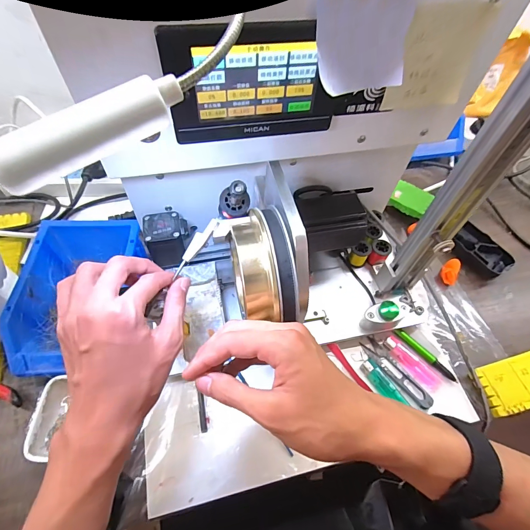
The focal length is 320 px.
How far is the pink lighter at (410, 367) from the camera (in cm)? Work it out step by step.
Edges: (386, 339), (439, 388)
Actual span: about 9.2 cm
Apparent span = sqrt((439 - 386)^2 + (388 - 339)^2) = 72 px
Distance = focal length * actual span / apparent span = 320 * 9.2 / 72 = 40.9 cm
